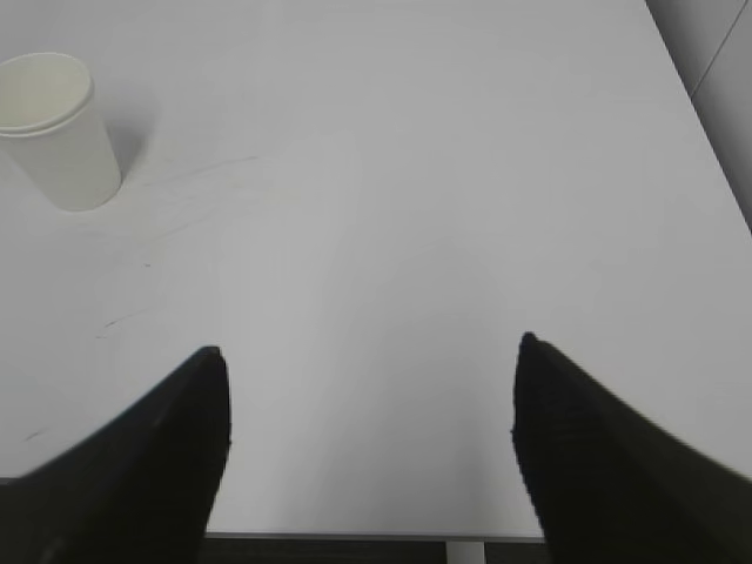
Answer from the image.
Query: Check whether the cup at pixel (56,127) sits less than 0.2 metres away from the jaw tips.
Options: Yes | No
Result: No
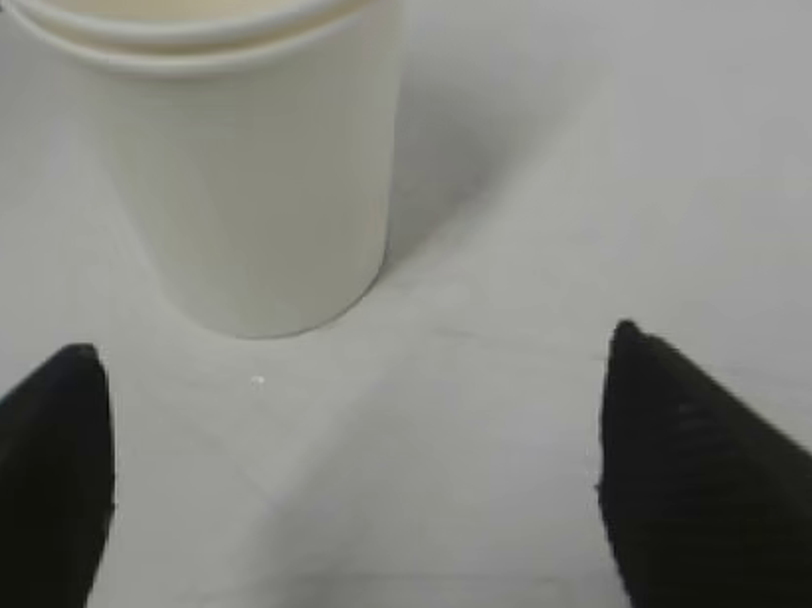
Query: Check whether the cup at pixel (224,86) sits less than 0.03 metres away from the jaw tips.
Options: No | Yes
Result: No
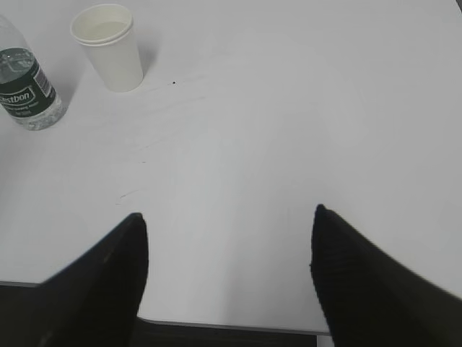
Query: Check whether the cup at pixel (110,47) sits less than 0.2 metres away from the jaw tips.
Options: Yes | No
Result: No
